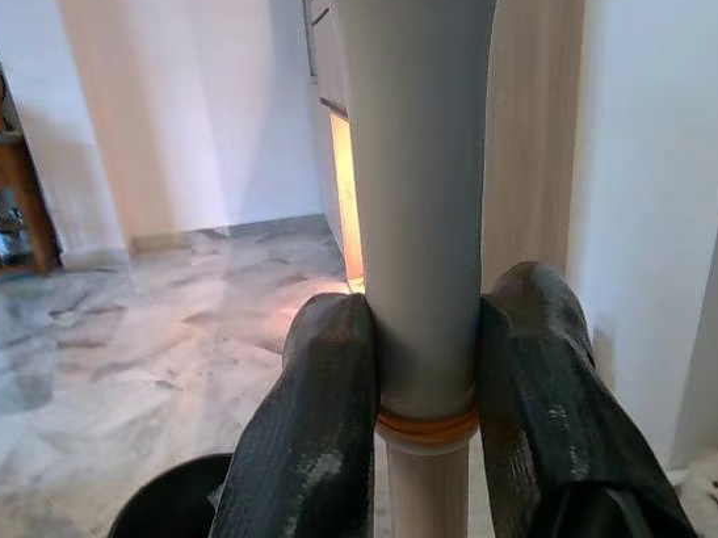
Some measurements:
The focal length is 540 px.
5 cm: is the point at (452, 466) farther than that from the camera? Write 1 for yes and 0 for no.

1

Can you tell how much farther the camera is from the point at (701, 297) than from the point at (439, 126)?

approx. 84.3 cm

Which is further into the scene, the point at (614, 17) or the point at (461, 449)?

the point at (614, 17)

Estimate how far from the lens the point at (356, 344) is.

approx. 8.2 cm

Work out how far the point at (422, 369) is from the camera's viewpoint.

approx. 9.0 cm

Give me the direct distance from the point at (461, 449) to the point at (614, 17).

approx. 118.8 cm

